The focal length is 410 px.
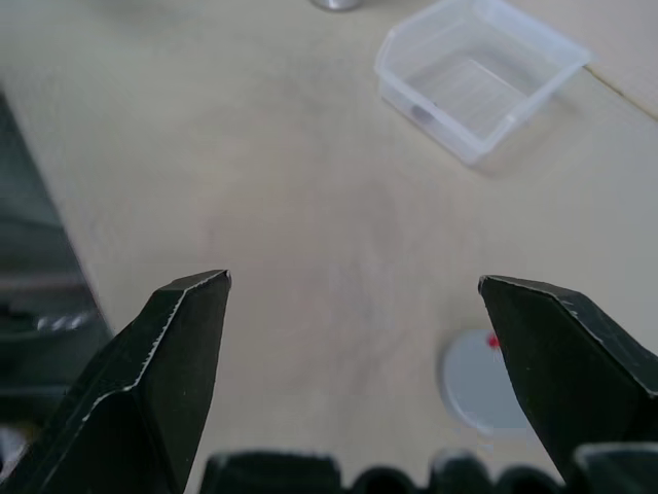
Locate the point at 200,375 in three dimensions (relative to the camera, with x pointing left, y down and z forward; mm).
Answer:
(24, 26, 79)

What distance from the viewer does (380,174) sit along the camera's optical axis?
271 mm

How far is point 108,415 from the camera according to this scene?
5.5 centimetres

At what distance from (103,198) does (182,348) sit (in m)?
0.20

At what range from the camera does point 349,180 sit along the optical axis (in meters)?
0.27

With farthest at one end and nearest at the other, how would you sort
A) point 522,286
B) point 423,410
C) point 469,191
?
1. point 469,191
2. point 423,410
3. point 522,286

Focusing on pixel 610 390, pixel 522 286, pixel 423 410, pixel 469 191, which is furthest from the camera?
pixel 469 191

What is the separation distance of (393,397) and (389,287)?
0.195ft

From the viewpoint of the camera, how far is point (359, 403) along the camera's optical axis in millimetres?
195

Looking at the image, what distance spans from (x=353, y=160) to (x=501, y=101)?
0.14 metres

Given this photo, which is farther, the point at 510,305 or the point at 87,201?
the point at 87,201

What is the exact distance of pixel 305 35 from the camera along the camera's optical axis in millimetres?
335

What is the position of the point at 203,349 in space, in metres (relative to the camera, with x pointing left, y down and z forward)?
(0.024, 0.021, 0.081)

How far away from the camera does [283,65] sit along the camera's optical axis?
31.3 centimetres

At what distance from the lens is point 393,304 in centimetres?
22.5

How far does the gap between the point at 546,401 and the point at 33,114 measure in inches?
12.48

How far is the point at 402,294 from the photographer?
0.749 ft

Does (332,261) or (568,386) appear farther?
(332,261)

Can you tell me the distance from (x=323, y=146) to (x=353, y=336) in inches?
5.19

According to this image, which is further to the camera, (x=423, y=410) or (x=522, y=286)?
(x=423, y=410)

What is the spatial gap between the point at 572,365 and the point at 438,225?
192 millimetres

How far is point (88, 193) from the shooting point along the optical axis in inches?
9.36

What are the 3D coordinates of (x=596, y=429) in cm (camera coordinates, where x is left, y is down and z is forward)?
(-4.3, 2.9, 6.3)
